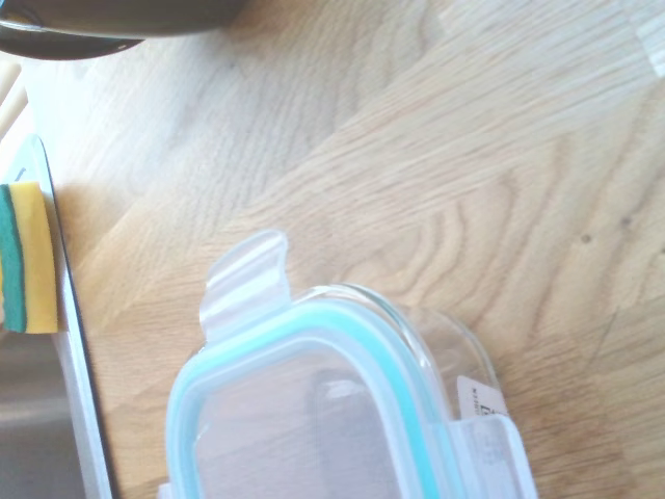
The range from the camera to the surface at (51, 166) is 0.462 m.
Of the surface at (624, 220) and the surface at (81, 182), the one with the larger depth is the surface at (81, 182).
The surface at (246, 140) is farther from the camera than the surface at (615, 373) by 0.115 m.
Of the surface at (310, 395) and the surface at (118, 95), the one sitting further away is the surface at (118, 95).
